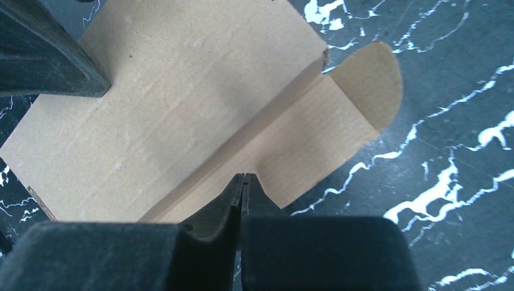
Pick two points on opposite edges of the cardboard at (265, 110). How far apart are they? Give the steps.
Physical size ≈ 21.0 cm
Endpoints: (29, 110), (396, 110)
Apparent size = 396 - 29 = 367 px
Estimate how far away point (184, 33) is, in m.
0.12
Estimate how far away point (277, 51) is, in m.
0.11
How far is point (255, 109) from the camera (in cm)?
11.7
